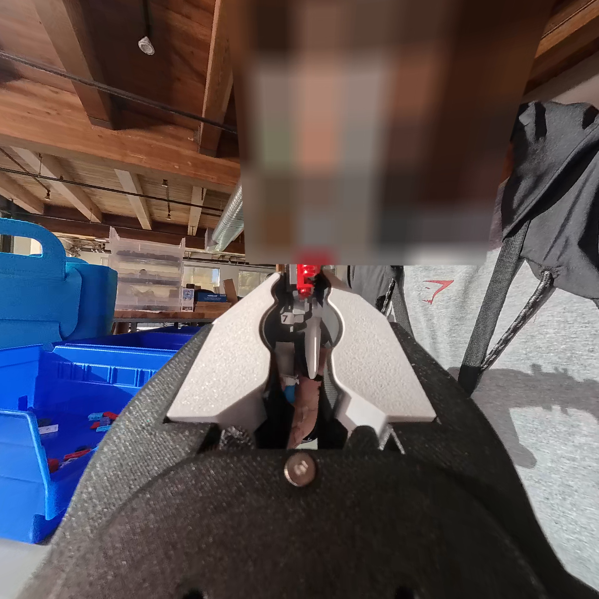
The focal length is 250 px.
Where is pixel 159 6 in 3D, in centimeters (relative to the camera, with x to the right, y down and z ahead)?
(-115.9, -243.5, 208.6)

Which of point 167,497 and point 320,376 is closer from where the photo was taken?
point 167,497

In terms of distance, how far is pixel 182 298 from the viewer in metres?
1.69

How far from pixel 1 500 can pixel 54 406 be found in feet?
0.90

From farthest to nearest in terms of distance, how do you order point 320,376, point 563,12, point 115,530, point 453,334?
point 563,12
point 453,334
point 320,376
point 115,530

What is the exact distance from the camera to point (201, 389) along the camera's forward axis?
0.07m

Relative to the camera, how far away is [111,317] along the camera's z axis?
631 mm

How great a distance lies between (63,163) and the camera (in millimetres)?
4460

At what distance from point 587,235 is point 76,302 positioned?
74.8 centimetres

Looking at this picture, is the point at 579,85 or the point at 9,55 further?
the point at 579,85

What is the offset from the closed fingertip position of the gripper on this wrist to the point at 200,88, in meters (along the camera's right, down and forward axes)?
(-1.127, -2.392, 2.716)

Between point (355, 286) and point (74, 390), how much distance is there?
0.49m

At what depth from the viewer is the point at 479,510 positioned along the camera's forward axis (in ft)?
0.15

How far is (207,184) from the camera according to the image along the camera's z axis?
3.76 m

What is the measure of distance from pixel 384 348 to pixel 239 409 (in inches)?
1.93

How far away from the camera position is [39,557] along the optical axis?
7.01 inches

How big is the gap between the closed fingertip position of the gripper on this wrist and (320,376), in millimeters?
120

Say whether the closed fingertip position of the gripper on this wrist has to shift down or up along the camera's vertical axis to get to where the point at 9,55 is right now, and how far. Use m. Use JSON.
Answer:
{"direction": "up", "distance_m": 1.897}

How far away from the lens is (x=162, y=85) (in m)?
2.83

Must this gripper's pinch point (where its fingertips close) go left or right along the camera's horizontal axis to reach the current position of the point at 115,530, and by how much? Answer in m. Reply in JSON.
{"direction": "left", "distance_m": 0.031}

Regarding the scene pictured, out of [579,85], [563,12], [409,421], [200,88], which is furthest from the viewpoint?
[200,88]

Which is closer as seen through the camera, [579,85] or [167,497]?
[167,497]

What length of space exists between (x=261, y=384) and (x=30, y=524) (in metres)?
0.26

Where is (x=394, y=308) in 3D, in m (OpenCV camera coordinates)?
(0.130, 0.013, 0.344)

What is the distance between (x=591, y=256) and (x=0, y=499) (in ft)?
1.54

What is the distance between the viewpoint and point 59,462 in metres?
0.28

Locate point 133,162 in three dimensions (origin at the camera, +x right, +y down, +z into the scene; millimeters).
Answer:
(-2158, -1789, 3271)
